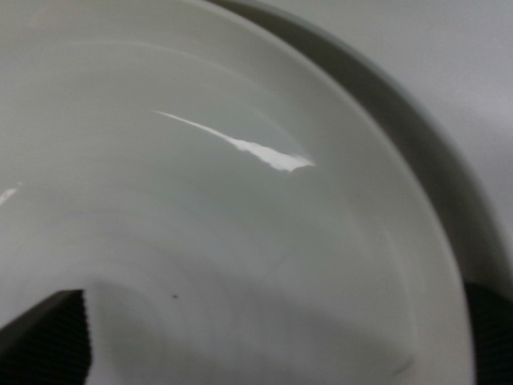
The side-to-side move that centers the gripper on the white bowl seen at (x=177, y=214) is three centimetres left.
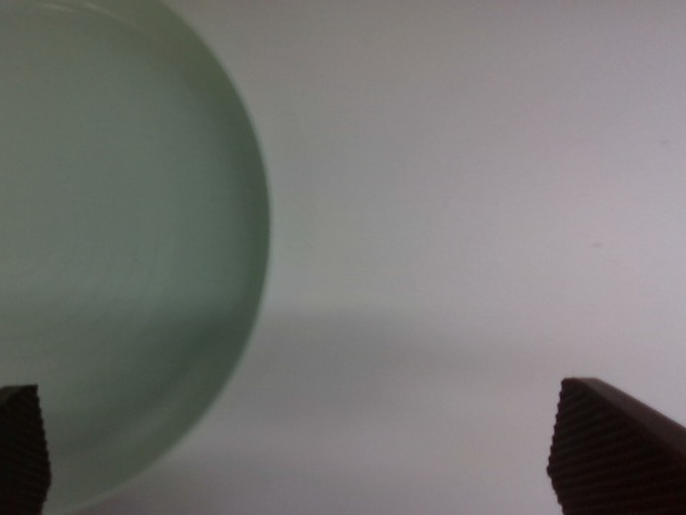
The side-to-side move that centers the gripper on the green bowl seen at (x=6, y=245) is ten centimetres left.
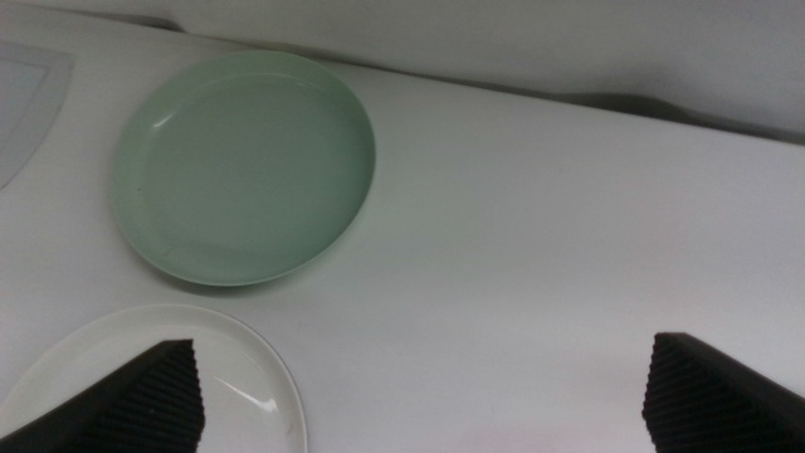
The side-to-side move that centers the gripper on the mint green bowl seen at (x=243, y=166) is thirteen centimetres left.
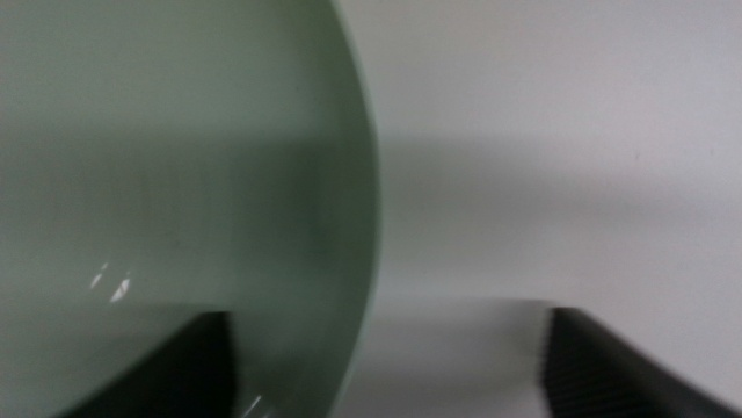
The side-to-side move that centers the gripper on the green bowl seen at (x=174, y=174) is five centimetres left.
